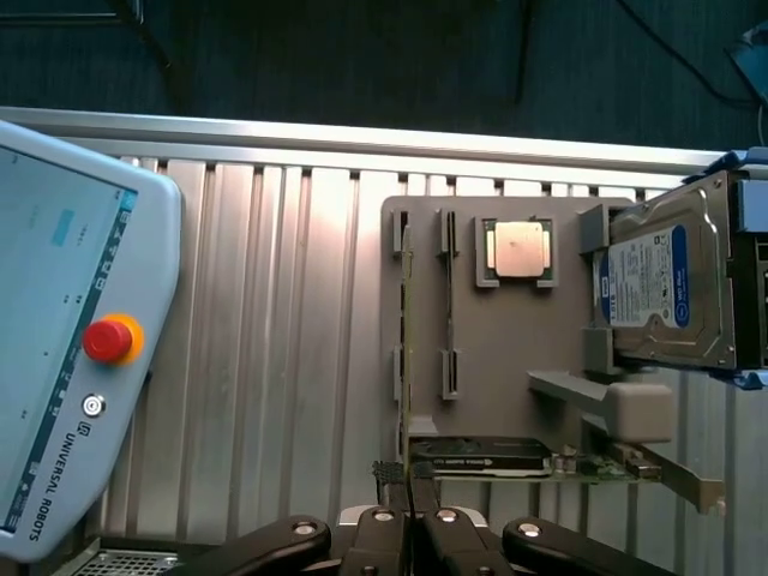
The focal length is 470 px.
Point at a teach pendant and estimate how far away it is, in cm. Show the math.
Location: (73, 347)
Opposite edges: (91, 151), (91, 505)
Apparent size = 505 - 151 = 354 px
Physical size: about 25.8 cm
Distance = focal length * physical size / apparent size = 470 * 25.8 / 354 = 34.3 cm
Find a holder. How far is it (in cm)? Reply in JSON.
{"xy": [503, 360], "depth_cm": 37.3}
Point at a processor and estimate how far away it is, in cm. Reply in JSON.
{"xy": [520, 250], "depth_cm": 36.5}
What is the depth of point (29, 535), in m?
0.34
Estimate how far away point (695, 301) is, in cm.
25.4
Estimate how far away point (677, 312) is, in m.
0.27
